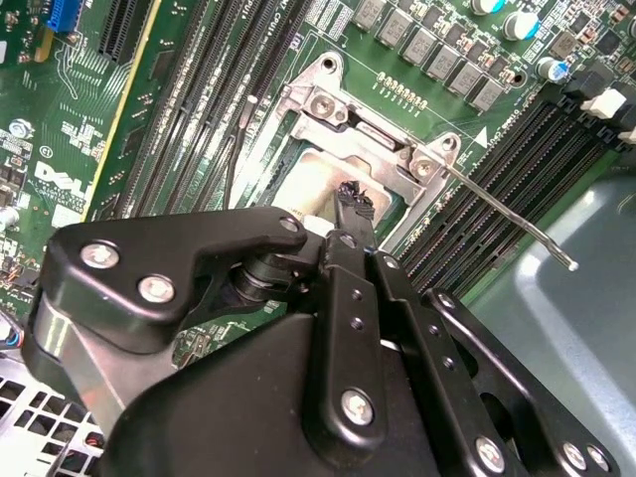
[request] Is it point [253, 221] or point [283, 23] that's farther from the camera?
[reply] Point [283, 23].
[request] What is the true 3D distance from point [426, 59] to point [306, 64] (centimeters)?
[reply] Approximately 4.3 centimeters.
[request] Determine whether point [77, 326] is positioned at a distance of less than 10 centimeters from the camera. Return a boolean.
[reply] True
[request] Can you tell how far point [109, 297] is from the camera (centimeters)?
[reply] Approximately 6.4 centimeters.
